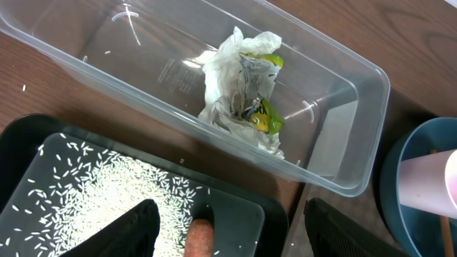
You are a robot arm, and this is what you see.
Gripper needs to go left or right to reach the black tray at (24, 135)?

left

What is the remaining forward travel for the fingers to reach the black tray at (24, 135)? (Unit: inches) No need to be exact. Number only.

5

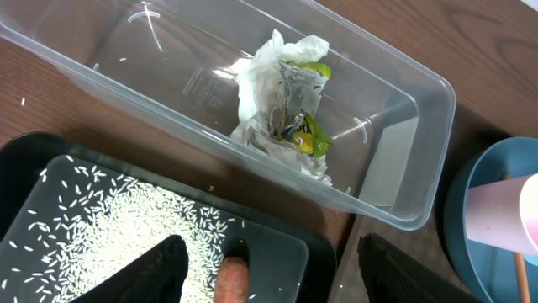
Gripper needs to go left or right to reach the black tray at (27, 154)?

left

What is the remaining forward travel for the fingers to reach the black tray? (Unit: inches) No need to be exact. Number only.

5

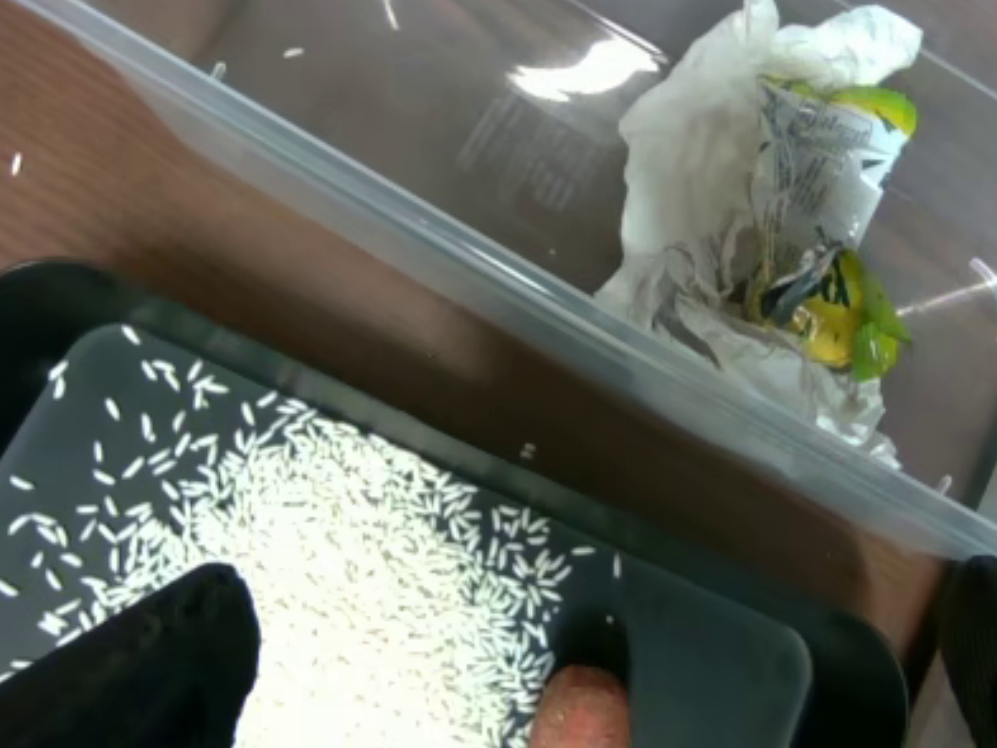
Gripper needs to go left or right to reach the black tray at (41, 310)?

left

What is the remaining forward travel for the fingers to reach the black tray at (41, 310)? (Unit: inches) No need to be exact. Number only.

5

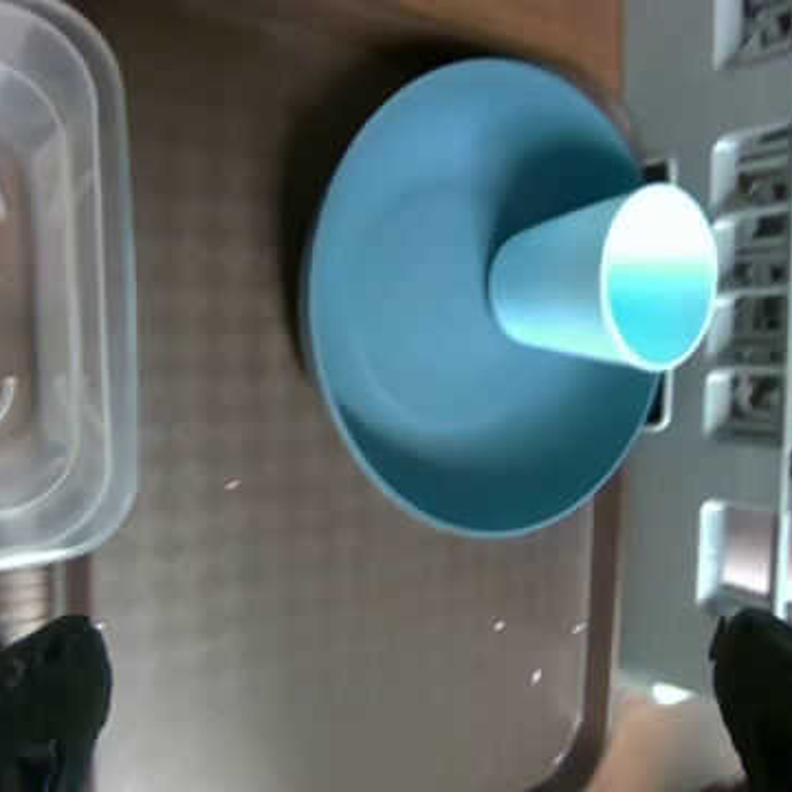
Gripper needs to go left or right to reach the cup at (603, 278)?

right

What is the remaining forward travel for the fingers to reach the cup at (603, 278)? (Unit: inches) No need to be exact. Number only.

8

